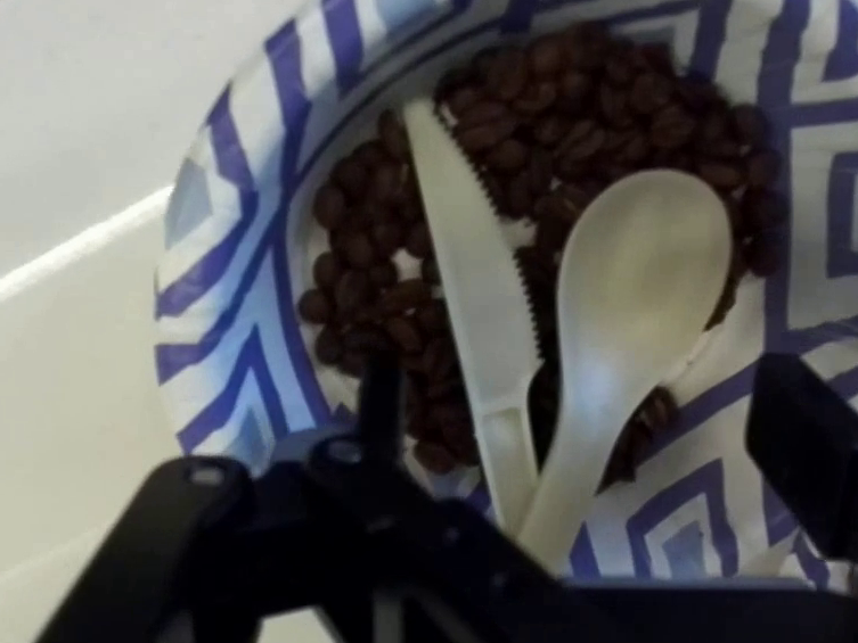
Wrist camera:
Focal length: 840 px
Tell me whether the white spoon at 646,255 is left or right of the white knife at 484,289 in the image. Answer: Right.
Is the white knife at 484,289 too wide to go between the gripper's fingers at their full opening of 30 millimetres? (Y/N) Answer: N.
